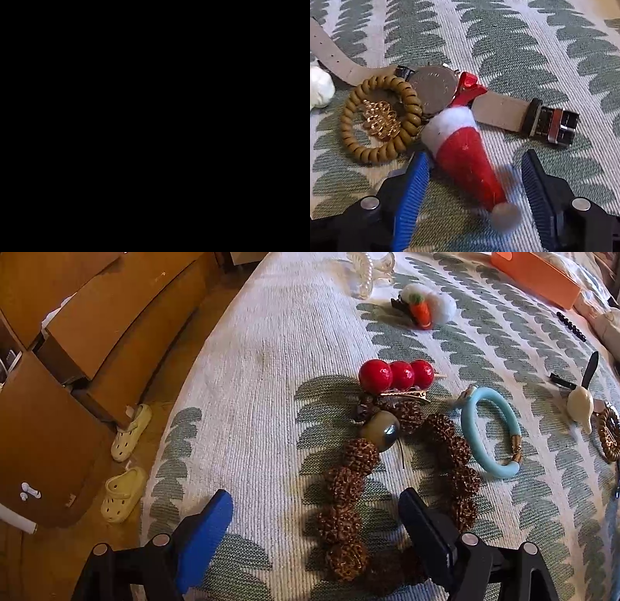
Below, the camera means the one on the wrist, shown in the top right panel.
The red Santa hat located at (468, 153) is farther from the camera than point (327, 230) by 2.0 inches.
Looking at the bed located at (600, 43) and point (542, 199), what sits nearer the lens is point (542, 199).
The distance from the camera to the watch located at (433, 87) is 6.0 inches.
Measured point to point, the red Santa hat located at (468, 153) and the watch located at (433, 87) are 2.1 inches apart.
